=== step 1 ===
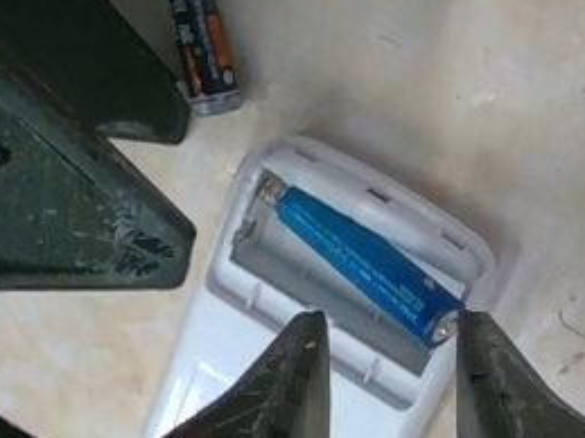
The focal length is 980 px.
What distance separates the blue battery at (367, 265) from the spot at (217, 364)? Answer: My estimate is 0.042 m.
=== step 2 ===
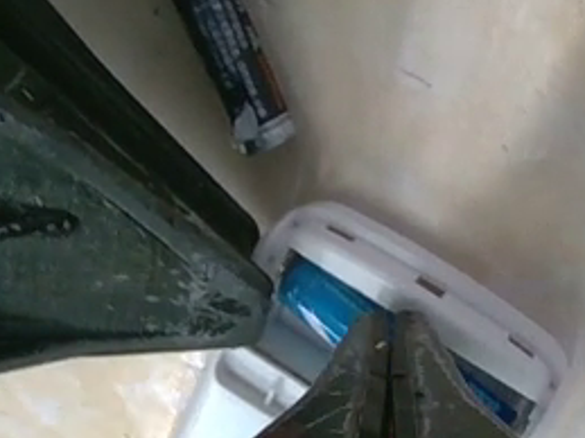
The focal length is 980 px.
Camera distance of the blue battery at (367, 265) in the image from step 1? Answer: I'd estimate 0.180 m.
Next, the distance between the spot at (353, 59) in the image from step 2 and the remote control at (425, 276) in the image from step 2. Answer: Best guess: 0.035 m.
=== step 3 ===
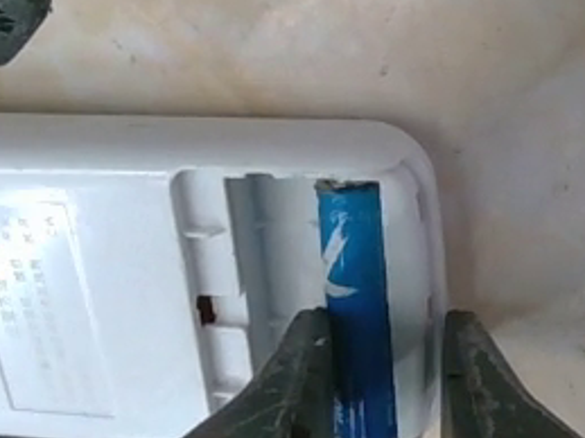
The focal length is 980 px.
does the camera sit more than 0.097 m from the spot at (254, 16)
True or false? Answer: true
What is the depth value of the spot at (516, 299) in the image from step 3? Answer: Depth: 0.146 m.
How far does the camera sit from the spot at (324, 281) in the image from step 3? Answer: Depth: 0.137 m.
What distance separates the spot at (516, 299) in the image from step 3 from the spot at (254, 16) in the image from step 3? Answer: About 0.057 m apart.
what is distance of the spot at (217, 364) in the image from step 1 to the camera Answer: Looks like 0.203 m.
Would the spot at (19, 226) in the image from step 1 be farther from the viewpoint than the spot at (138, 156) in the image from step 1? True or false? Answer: false
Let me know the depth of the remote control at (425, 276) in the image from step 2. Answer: Roughly 0.150 m from the viewpoint.
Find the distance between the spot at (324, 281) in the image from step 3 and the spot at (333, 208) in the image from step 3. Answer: Roughly 0.012 m.
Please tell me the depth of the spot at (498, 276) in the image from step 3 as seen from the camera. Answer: Estimated at 0.146 m.
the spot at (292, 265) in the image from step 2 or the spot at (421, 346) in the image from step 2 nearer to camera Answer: The spot at (421, 346) in the image from step 2 sits closer.
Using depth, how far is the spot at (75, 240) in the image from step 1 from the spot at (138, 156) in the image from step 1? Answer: Looks like 0.063 m.
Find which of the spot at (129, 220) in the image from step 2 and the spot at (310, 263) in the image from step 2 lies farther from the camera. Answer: The spot at (310, 263) in the image from step 2 is further away.
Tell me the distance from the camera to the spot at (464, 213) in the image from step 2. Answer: Roughly 0.151 m from the viewpoint.
